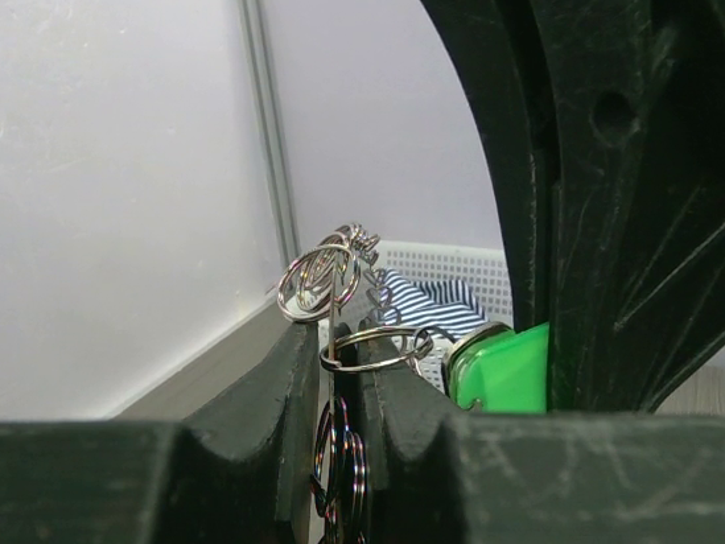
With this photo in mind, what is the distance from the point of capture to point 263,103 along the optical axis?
93.7 cm

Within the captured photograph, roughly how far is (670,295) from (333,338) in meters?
0.07

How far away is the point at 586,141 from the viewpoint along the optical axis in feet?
0.35

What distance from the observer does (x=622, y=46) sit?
9.6cm

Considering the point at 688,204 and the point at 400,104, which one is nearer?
the point at 688,204

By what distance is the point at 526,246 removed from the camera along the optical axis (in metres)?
0.13

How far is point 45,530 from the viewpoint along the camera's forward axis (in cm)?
3.0

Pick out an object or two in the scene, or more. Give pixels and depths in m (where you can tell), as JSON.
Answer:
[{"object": "green-headed key", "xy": [505, 373], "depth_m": 0.117}, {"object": "keyring", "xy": [375, 345]}]

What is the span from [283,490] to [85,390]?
2.535 feet

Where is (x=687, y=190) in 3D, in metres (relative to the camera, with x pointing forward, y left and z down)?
(0.124, -0.070, -0.018)

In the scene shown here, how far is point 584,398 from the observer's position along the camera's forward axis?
0.12m

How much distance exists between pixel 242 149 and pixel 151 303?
0.29 m

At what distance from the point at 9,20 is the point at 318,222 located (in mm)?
547

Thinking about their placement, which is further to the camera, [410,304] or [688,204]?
[410,304]

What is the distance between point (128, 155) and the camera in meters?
0.75

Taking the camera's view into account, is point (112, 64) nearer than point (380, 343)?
No

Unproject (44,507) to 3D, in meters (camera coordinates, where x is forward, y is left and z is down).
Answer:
(0.030, 0.017, 0.013)

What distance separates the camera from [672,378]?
0.424ft
